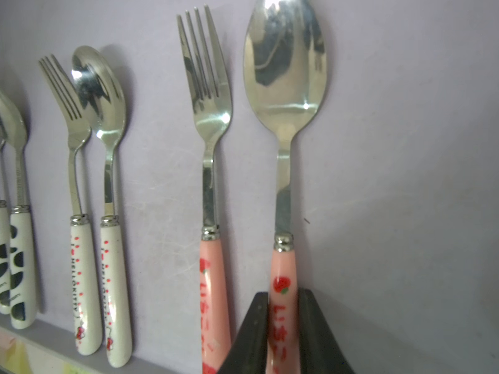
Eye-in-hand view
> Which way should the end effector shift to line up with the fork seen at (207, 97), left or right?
left
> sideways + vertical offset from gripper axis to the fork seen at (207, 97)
left by 1.5 inches, up by 3.0 inches
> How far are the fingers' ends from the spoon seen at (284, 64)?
3.9 inches
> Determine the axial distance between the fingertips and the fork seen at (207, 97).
2.0 inches
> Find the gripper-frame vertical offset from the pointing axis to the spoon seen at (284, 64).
up by 3.6 inches
